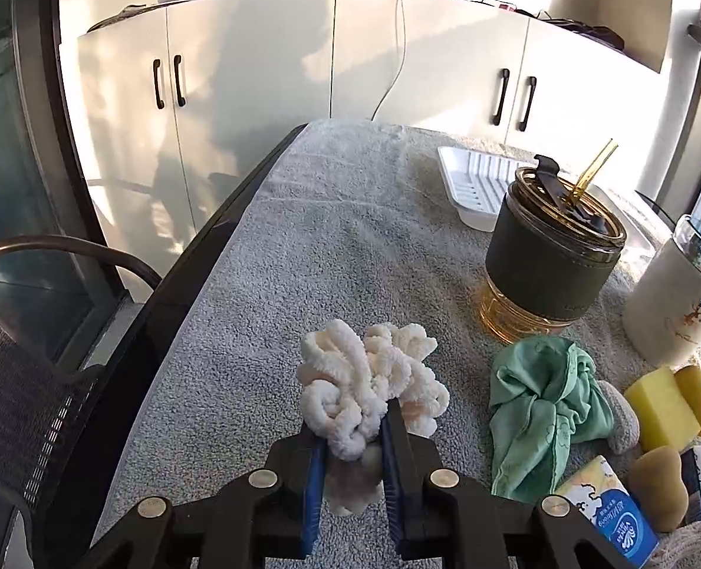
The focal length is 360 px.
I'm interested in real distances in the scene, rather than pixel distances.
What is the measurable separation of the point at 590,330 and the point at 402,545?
0.284m

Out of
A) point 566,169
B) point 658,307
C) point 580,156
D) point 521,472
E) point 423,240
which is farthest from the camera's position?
point 580,156

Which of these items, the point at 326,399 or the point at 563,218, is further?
the point at 563,218

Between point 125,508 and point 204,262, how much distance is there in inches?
8.63

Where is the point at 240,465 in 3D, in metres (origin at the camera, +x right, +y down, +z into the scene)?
(-0.060, 0.097, 0.173)

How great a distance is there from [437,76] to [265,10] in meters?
0.382

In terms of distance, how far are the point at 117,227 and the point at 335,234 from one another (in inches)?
39.12

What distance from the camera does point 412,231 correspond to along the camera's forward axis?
34.8 centimetres

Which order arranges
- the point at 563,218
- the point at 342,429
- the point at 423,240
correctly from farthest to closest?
the point at 423,240 > the point at 563,218 > the point at 342,429

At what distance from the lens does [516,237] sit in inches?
8.07

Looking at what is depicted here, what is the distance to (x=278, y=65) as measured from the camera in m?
0.665

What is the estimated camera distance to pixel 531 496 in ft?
0.470

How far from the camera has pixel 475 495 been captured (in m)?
0.069

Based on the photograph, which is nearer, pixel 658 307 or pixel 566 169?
pixel 658 307

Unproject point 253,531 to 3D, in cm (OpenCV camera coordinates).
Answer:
(-2.0, 5.0, 6.0)

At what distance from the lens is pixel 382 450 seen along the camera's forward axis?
96 mm

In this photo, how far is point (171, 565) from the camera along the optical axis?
0.173 feet

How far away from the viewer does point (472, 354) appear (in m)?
0.239

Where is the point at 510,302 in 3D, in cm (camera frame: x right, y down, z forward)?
(10.6, 1.0, 22.5)

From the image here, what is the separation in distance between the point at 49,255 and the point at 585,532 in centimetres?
128.2

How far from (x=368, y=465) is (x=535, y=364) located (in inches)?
5.33

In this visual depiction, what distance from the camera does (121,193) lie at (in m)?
0.906

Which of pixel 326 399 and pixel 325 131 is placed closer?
pixel 326 399
